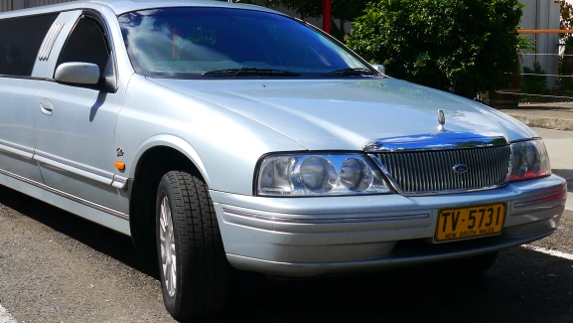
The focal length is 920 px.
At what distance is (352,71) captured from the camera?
17.9 feet

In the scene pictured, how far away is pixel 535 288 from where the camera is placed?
493 cm

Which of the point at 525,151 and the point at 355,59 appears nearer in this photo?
the point at 525,151

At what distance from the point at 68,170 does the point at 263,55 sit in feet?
4.26

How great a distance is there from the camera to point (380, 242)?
3.82m

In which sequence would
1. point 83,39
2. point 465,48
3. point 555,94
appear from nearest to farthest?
point 83,39, point 465,48, point 555,94

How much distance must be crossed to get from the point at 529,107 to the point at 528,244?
11548mm

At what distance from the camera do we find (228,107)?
4183mm

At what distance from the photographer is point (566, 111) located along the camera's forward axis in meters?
15.8

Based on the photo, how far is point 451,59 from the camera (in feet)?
25.6

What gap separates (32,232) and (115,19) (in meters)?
1.77

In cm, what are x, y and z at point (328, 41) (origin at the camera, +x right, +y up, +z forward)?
(26, 76, 581)

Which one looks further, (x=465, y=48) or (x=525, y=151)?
(x=465, y=48)

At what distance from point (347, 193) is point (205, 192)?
0.69m

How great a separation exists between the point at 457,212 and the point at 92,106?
83.7 inches

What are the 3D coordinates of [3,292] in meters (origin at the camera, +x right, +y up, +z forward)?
(-1.47, -0.68, 4.73)

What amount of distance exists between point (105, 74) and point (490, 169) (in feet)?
7.11

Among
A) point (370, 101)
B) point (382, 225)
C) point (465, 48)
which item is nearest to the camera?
point (382, 225)

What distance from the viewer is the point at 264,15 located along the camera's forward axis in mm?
5751

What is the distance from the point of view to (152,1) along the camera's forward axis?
5.61 meters

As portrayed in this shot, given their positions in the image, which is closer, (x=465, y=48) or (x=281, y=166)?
(x=281, y=166)

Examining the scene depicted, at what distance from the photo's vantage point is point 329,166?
3.82 m

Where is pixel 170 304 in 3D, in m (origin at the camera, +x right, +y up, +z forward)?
(-0.54, -0.66, 4.28)
